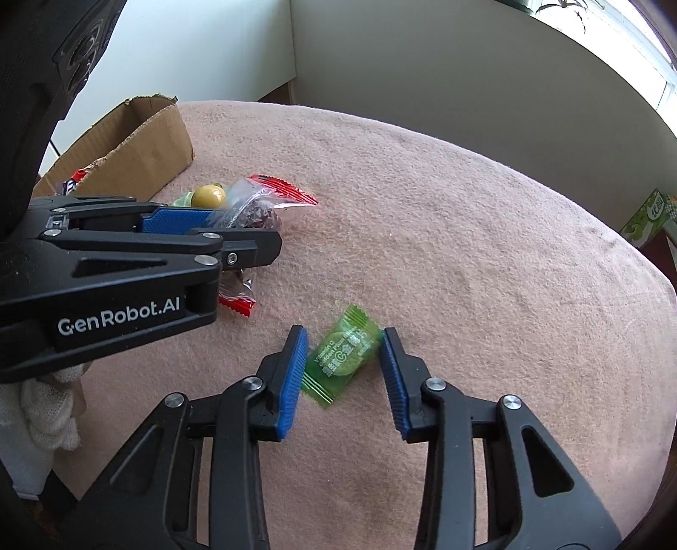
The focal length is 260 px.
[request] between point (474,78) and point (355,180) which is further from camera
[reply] That's point (474,78).
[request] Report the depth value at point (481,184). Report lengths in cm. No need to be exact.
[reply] I'd estimate 18 centimeters.
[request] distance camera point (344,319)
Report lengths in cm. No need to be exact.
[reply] Maybe 13 centimeters.
